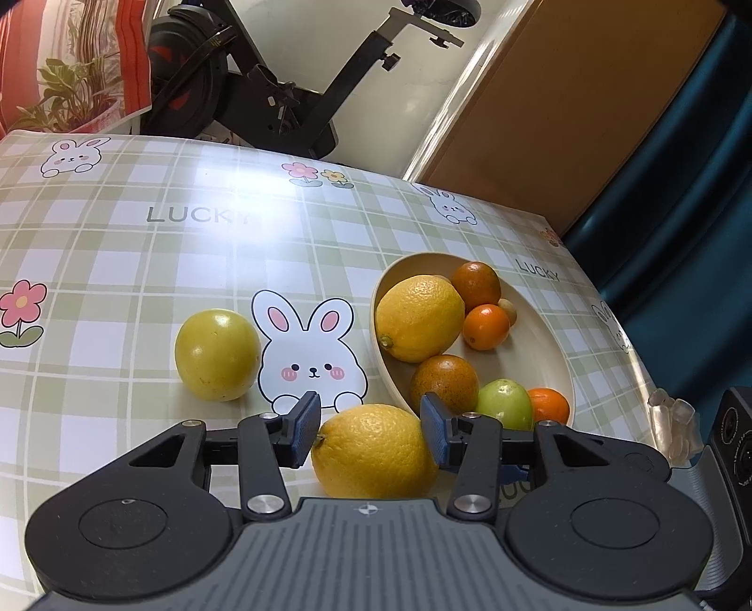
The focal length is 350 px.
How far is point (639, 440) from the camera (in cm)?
30.4
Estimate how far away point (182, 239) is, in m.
0.231
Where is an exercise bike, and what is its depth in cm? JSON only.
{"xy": [194, 92], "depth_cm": 80.5}
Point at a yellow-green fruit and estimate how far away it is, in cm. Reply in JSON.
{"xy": [217, 353], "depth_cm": 15.2}
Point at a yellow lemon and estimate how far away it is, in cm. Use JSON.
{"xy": [421, 312], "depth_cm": 20.6}
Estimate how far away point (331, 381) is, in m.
0.214
